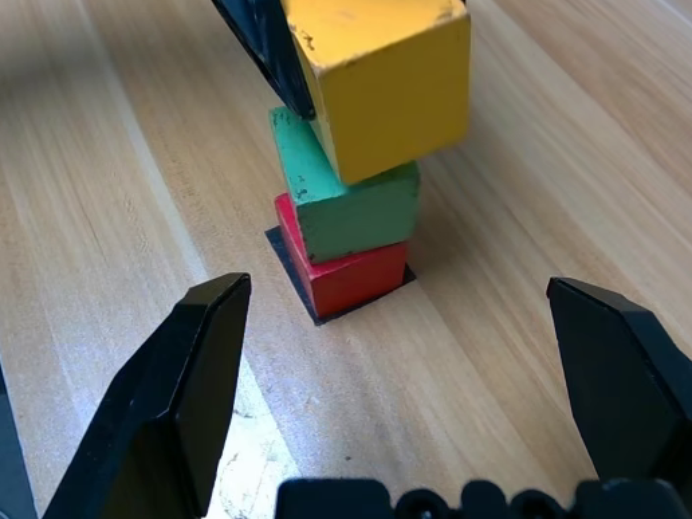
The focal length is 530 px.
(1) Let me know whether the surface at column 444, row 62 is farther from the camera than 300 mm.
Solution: no
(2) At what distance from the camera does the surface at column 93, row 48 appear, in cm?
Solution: 31.7 cm from the camera.
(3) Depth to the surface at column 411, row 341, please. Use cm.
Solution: Roughly 22.3 cm from the viewpoint.
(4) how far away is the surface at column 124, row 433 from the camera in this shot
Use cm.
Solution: The surface at column 124, row 433 sits about 7.5 cm away.
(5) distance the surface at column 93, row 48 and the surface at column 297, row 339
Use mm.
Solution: Looks like 225 mm.
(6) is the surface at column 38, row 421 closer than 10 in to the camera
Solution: yes
